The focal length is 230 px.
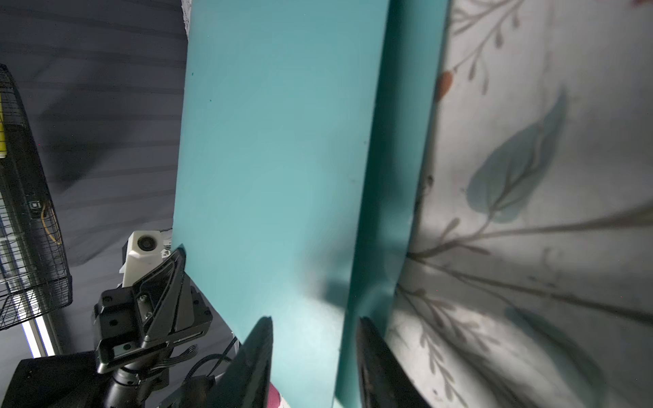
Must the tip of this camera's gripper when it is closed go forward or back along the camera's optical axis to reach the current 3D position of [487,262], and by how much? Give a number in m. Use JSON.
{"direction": "back", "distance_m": 0.027}

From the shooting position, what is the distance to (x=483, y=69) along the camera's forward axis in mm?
60

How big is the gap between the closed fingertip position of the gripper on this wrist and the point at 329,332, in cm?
1.3

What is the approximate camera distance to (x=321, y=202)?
9.7cm

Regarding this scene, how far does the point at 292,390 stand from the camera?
0.398 feet

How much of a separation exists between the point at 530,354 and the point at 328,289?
6.6 centimetres

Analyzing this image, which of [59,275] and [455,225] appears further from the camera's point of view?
[59,275]

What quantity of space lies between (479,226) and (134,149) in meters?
0.671

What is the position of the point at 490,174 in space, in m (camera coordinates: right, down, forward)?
(0.048, -0.006, 0.063)

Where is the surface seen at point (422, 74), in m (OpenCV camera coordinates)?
(0.034, -0.037, 0.072)

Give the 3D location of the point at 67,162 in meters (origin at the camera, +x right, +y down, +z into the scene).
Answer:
(-0.519, -0.072, 0.479)

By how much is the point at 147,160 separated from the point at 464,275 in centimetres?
66.4

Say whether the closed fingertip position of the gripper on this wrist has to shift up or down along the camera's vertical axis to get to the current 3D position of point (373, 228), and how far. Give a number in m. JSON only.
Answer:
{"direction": "up", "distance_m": 0.039}

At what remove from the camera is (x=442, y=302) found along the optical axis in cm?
8.1

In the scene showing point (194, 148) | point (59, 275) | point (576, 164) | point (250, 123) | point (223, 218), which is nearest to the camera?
point (576, 164)

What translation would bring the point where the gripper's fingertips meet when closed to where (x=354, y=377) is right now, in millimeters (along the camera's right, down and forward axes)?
(19, 25, 8)

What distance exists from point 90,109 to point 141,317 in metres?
0.494

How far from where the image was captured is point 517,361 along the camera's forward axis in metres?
0.065

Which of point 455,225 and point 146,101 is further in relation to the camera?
point 146,101

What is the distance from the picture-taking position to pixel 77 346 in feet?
1.729

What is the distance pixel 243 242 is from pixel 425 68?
0.407 ft

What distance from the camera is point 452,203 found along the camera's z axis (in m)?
0.073

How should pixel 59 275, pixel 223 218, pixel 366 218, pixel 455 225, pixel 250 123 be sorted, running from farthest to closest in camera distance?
pixel 59 275 > pixel 223 218 > pixel 250 123 > pixel 366 218 > pixel 455 225

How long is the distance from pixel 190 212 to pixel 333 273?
175 millimetres

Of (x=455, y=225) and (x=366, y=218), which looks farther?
(x=366, y=218)

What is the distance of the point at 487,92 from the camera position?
0.061 m

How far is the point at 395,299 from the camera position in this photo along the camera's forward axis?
101 millimetres
